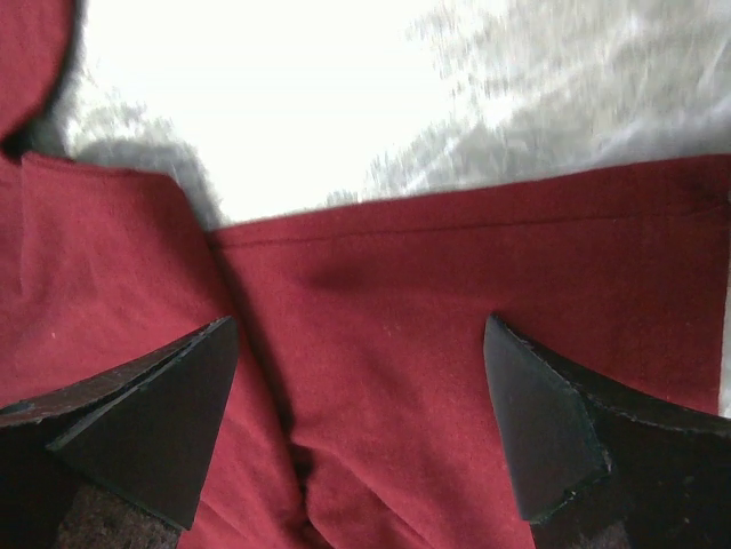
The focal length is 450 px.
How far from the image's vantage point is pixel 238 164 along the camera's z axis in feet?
0.52

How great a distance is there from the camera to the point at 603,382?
0.09 m

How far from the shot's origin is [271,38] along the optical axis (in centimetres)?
13.5

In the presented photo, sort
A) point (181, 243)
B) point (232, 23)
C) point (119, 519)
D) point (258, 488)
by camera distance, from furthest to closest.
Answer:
point (258, 488)
point (181, 243)
point (232, 23)
point (119, 519)

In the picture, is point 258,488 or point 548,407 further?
point 258,488

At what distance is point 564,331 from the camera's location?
0.13 m

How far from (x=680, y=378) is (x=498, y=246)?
6.4 cm

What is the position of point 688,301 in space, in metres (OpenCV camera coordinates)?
(0.085, 0.008, 0.120)

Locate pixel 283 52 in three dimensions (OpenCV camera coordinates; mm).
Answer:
(-28, -67, 135)

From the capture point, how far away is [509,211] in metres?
0.13

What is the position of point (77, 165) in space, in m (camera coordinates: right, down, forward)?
(-0.108, -0.039, 0.160)

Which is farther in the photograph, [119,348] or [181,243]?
[119,348]

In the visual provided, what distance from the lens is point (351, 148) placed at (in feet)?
0.46

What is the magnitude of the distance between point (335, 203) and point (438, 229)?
0.119 feet

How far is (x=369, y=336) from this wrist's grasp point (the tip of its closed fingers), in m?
0.01

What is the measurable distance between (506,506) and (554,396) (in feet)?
0.33

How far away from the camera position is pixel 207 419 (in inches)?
4.77

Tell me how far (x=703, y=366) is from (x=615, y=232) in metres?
0.05

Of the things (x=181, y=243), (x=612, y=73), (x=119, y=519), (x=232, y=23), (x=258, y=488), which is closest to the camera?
(x=119, y=519)

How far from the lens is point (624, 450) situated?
0.208 ft

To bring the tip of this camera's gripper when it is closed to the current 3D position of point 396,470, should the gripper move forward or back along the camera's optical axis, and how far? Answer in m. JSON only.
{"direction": "forward", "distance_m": 0.025}

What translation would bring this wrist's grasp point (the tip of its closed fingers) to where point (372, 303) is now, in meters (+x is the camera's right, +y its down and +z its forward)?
(0.005, -0.008, 0.005)

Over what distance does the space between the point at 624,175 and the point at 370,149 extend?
71 mm

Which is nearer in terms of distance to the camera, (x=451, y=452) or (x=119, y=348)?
(x=451, y=452)

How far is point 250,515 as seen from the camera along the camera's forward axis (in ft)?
0.67

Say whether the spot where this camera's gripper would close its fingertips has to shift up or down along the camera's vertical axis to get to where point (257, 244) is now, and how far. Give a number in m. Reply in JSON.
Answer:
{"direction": "up", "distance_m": 0.029}

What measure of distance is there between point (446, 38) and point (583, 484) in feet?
0.36
